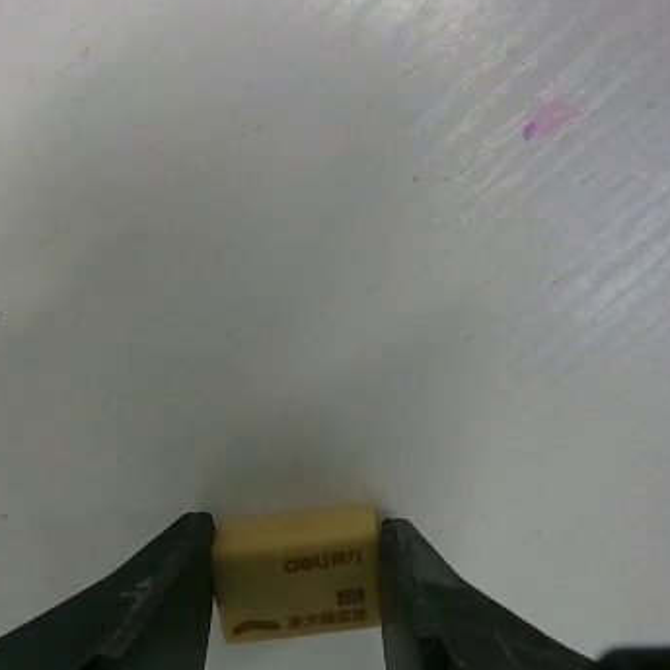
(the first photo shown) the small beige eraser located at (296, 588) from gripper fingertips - 12 mm
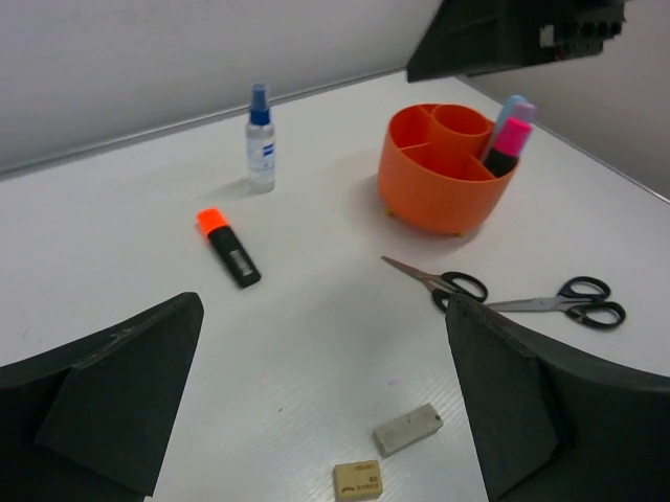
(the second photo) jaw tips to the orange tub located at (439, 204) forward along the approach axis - 226 mm
